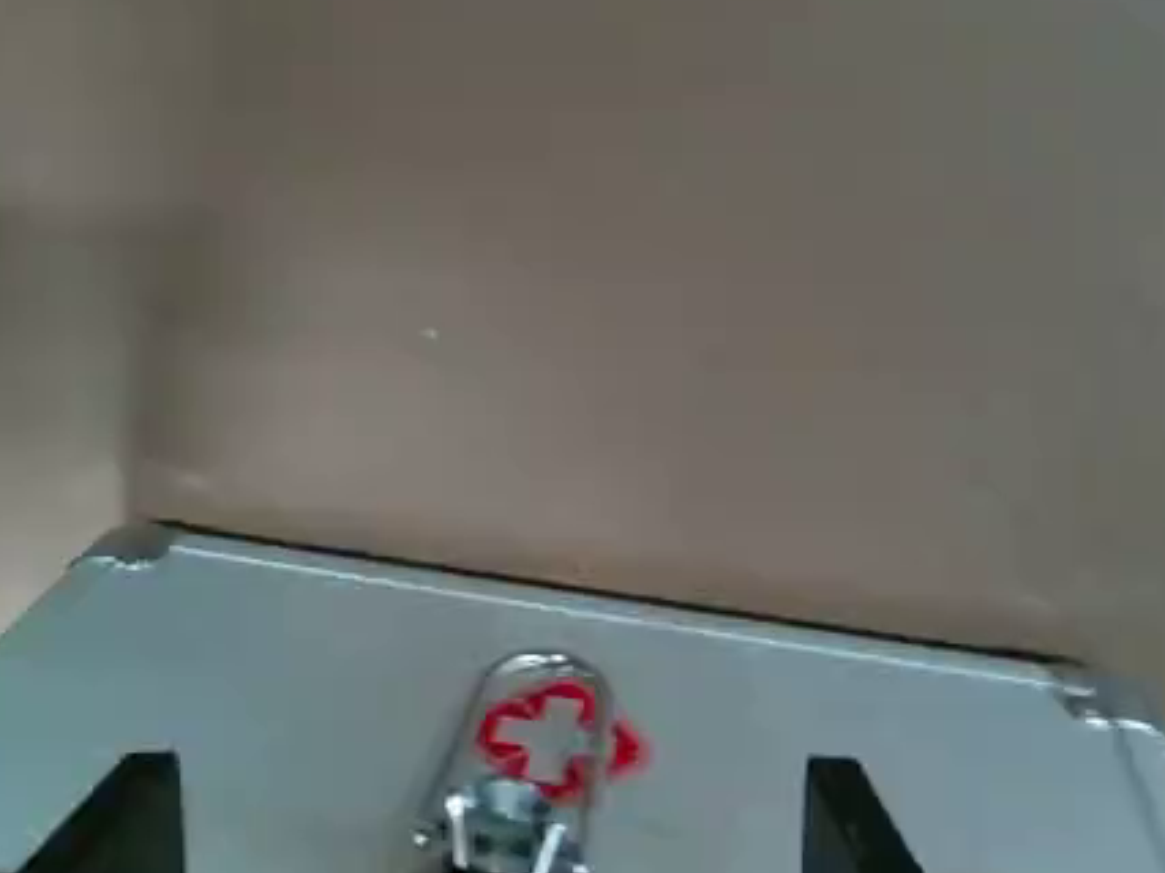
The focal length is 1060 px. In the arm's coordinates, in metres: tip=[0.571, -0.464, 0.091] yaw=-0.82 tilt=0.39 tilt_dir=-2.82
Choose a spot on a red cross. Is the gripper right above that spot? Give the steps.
Red cross: at (549, 743)
Going straight down, the gripper lands at: (595, 461)
Error right in the picture ≈ 0.001 m
Error up in the picture ≈ -0.024 m
Picture right, in the arm's axes = (cos(yaw), sin(yaw)) = (cos(-0.82), sin(-0.82)) = (0.682, -0.731)
Picture up, in the arm's axes = (-sin(yaw), cos(yaw)) = (0.731, 0.682)
Move = error right × picture right + error up × picture up = 0.001 × (0.682, -0.731) + (-0.024) × (0.731, 0.682) = (-0.017, -0.017) m
New position = tip + move = (0.571, -0.464) + (-0.017, -0.017) = (0.554, -0.481) m
Length of the move = √((-0.017)² + (-0.017)²) = 0.024 m
Lined up (within 0.02 m)? 0.024 ≥ 0.02, so no
